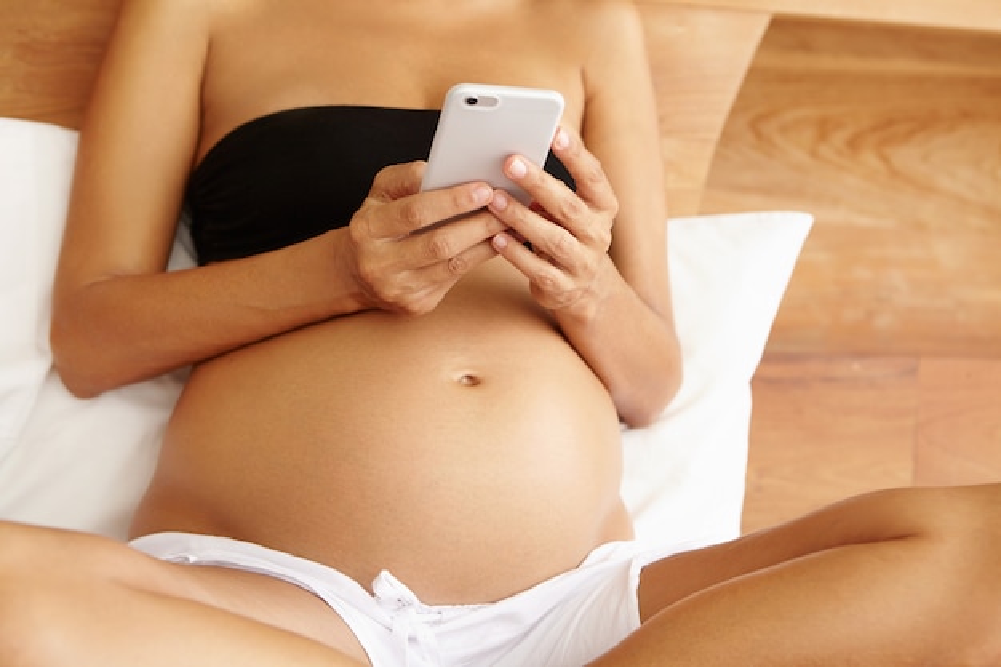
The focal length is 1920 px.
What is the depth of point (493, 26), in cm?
156.1
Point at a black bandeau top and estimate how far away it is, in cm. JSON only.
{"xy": [299, 173], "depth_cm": 145.3}
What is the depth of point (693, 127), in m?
1.745
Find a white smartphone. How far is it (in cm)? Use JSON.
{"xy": [491, 135], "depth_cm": 124.6}
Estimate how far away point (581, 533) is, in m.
1.366
